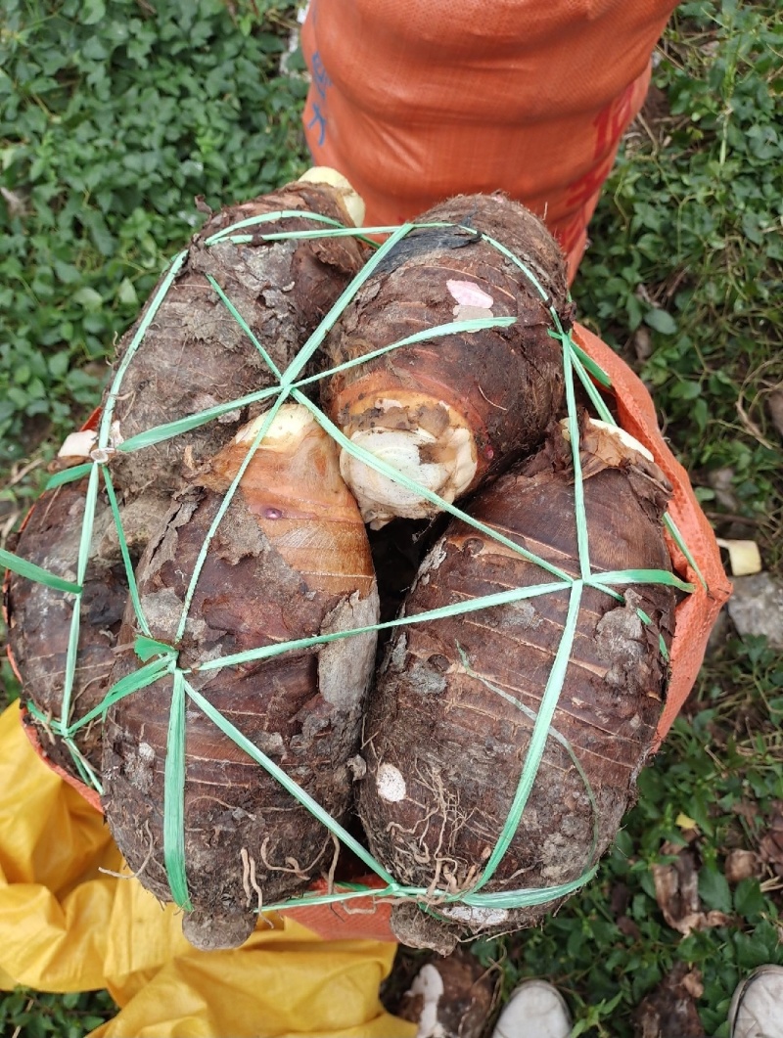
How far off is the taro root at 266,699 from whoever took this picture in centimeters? approximately 57.9 cm
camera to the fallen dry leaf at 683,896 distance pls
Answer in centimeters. approximately 86.7 cm
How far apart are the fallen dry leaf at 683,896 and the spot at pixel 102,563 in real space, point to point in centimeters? approximately 49.4 cm
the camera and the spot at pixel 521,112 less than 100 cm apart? yes
